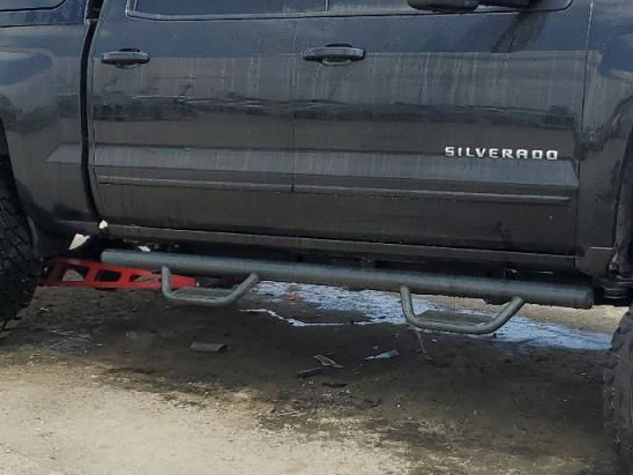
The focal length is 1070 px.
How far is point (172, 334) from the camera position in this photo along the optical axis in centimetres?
544

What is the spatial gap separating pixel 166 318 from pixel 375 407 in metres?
1.84

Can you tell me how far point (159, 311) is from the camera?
19.4 ft

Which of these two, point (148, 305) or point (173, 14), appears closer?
point (173, 14)

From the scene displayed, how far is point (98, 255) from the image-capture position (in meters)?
5.25

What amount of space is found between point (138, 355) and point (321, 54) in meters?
1.95

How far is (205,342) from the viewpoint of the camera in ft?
17.2

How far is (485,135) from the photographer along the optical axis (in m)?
3.42

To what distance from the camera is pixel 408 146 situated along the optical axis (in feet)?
11.8

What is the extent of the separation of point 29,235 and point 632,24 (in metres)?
2.90

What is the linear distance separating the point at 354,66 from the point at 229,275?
3.75ft

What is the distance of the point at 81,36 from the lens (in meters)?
4.54

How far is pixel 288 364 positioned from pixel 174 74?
4.67 feet

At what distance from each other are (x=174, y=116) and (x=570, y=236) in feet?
5.53

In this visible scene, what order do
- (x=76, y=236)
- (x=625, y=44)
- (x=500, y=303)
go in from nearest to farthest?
(x=625, y=44), (x=500, y=303), (x=76, y=236)

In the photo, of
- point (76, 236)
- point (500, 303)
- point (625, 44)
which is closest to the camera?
point (625, 44)

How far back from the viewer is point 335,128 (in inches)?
148

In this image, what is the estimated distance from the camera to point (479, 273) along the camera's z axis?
12.4 feet

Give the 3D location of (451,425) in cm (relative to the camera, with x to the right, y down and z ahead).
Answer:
(51, 71, 403)

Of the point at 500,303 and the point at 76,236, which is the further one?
the point at 76,236

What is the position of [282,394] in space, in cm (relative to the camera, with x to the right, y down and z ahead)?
(-13, 63, 444)

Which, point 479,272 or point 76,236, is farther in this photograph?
point 76,236

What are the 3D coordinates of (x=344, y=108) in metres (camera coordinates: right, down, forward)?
(0.10, -0.45, 3.74)
